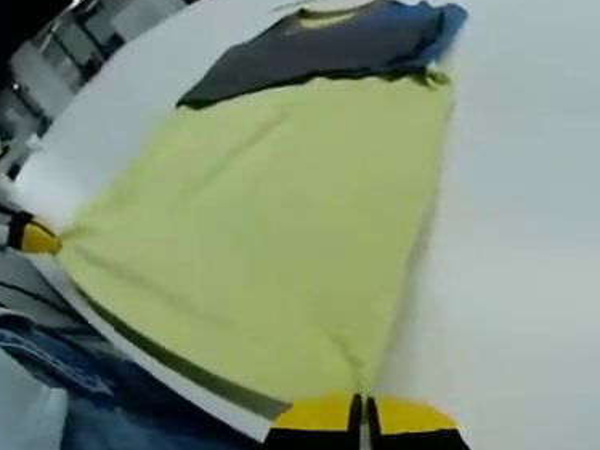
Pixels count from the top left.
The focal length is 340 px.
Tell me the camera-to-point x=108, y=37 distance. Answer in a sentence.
Point x=108, y=37 has a depth from the camera of 476.4 cm.
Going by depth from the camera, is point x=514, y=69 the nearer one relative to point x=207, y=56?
yes
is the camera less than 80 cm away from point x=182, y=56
yes
